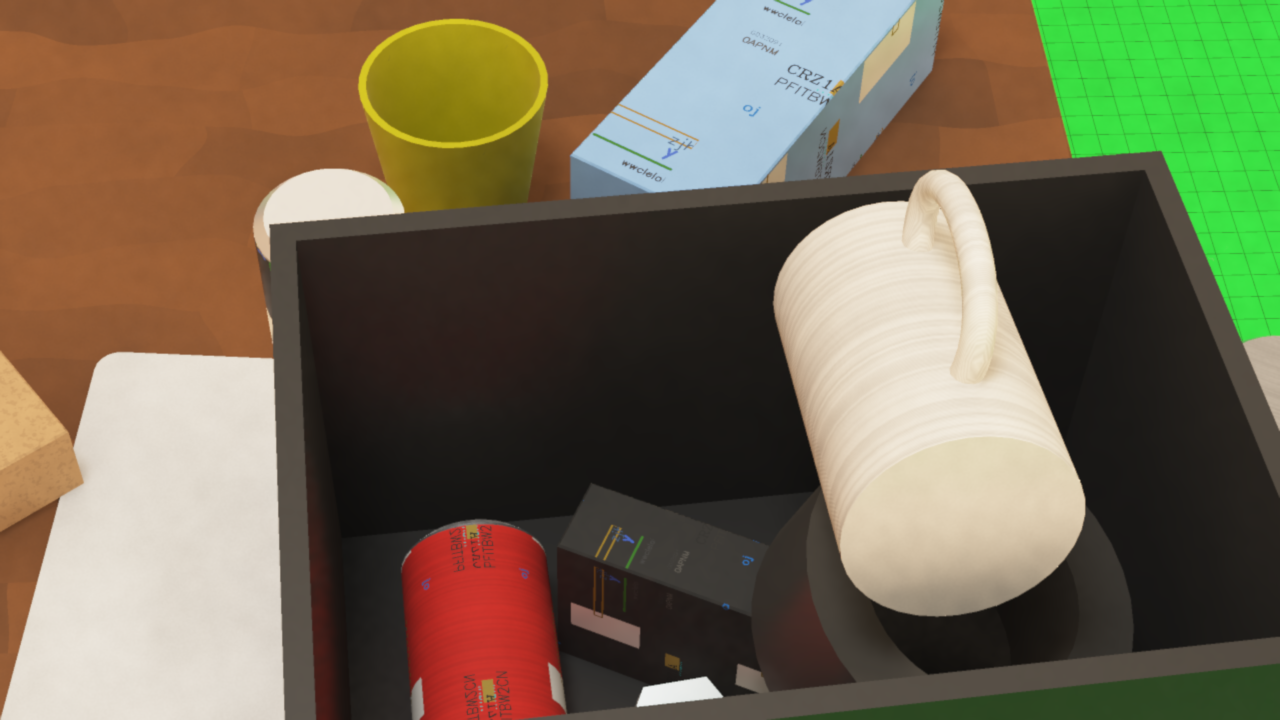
Question: The mug @ (924,407) to the box @ (658,594), how far in cm? Round it.
Answer: About 16cm.

Question: What's the straight distance from the cup @ (455,104) over to the spot at (556,230) in cm? Round it.
Answer: The distance is about 23cm.

Question: The spot at (1174,162) to the spot at (1218,277), how far in cm? Round it.
Answer: Straight line: 15cm.

Question: Does the mug @ (924,407) or the cup @ (455,104) sit farther from the camera?
Answer: That's the cup.

Question: Please tell me the depth of the spot at (97,358) as seen from the camera. Use cm. Round it.
Answer: About 86cm.

